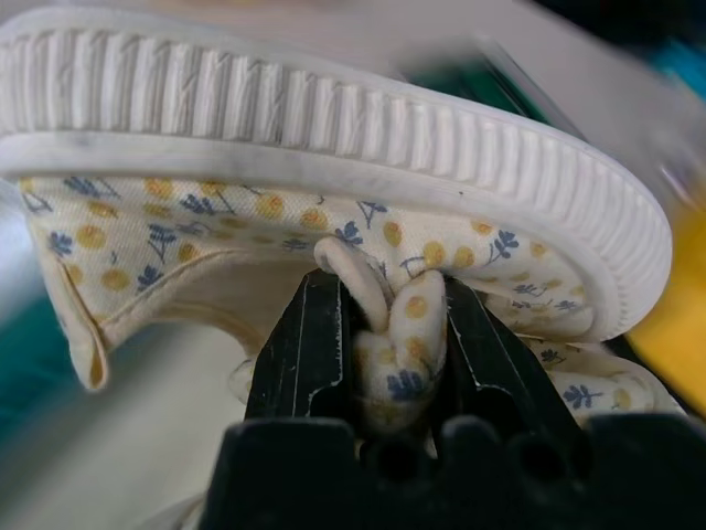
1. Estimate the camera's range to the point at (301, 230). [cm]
Approximately 8.0 centimetres.
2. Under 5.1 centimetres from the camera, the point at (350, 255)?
No.
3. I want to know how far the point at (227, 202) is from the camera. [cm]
Around 7.3 centimetres.
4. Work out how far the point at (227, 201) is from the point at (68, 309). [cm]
My estimate is 3.8 centimetres.
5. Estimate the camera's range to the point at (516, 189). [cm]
Roughly 8.2 centimetres.
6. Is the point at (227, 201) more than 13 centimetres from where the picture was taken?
No.
